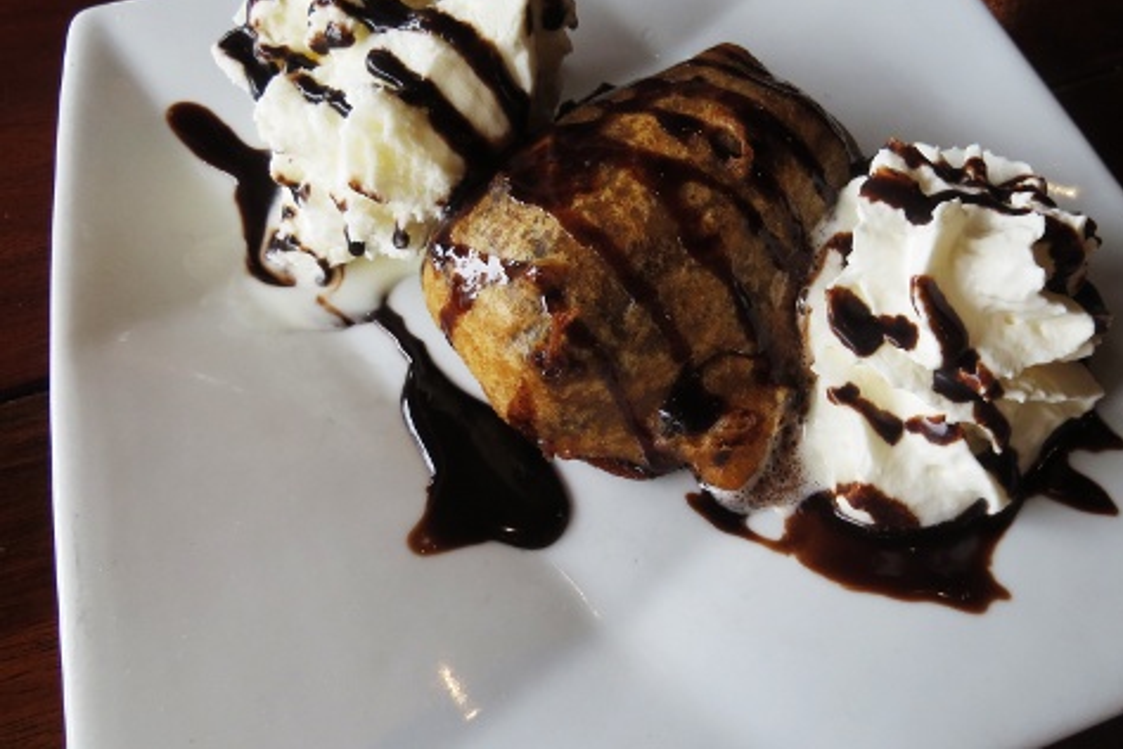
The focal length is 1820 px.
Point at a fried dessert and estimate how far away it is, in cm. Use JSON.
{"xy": [650, 273], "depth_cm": 35.3}
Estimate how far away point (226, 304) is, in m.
0.383
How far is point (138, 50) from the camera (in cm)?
40.6
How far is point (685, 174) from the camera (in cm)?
36.0
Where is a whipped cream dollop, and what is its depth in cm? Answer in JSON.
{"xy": [946, 335], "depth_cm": 35.1}
